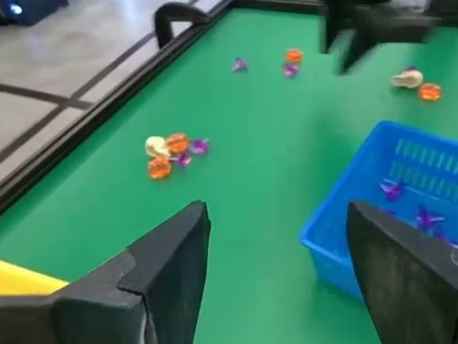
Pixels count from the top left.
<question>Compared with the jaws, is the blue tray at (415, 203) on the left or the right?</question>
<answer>right</answer>
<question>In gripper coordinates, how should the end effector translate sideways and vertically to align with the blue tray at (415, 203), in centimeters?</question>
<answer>14.0 centimeters to the right, 9.9 centimeters down</answer>
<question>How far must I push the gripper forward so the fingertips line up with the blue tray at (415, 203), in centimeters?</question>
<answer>20.0 centimeters</answer>
